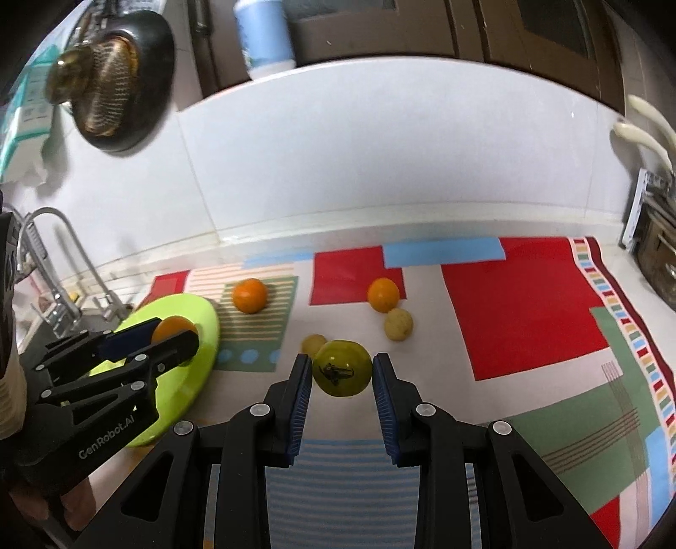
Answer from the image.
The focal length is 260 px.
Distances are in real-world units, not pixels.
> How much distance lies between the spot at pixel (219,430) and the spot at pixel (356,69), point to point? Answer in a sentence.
The spot at pixel (219,430) and the spot at pixel (356,69) are 31.6 cm apart.
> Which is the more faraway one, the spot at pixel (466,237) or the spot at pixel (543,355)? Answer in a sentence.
As for the spot at pixel (466,237) and the spot at pixel (543,355), the farther away is the spot at pixel (466,237).
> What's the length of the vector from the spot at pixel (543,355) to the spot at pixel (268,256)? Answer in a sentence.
The spot at pixel (543,355) and the spot at pixel (268,256) are 34.5 cm apart.
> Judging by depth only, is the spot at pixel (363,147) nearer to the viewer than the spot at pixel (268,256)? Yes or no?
yes
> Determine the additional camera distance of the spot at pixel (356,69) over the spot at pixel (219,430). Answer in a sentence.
Taking the spot at pixel (219,430) as the reference, the spot at pixel (356,69) is farther away by 13.6 cm.
